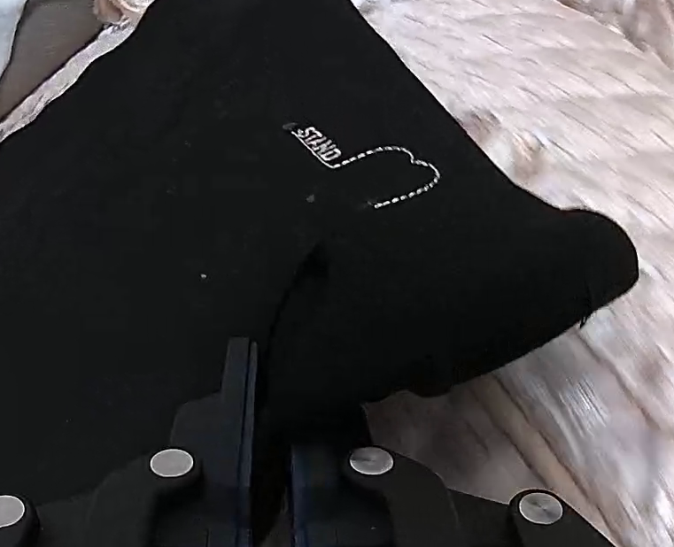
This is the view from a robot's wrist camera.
| the spot at pixel (643,222) depth from viewpoint (m) | 0.147 |
| viewer distance to the spot at pixel (378,516) (m) | 0.077 |
| the spot at pixel (494,108) distance from viewpoint (m) | 0.196 |
